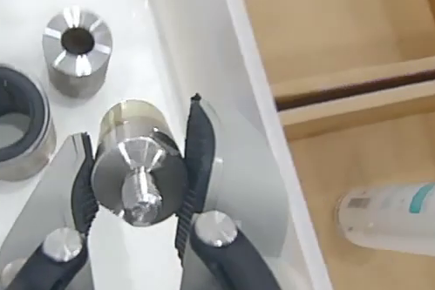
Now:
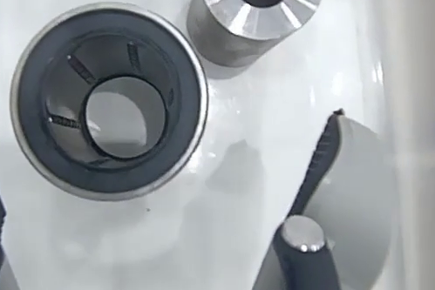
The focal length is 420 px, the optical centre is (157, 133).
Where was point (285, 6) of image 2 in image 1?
[92, 55]
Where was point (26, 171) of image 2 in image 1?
out of view
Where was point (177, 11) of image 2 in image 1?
[40, 67]
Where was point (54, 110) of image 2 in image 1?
out of view
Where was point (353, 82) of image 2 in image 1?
[158, 96]
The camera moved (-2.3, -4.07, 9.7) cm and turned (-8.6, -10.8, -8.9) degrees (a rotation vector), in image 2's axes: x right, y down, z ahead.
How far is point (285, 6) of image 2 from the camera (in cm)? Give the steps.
In image 1: (92, 55)
Lens distortion: small
Corrected for the turn = (92, 55) rotated by (8.6, 10.8, 8.9) degrees = (189, -15)
Disparity in x = 189 - 285 = -96 px
Pixels from centre = 189 - 157 = 32 px
Depth = (focal length · move right - pixels from centre · move ahead) / disparity = (420 · (-2.3) - 32 · 9.7) / (-96) = (-966 - 310.4) / (-96) = -1276.4 / (-96) = 13.3 cm
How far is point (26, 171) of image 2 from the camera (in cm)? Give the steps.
In image 1: out of view, so can't triangulate
Estimated depth ≈ 17.5 cm
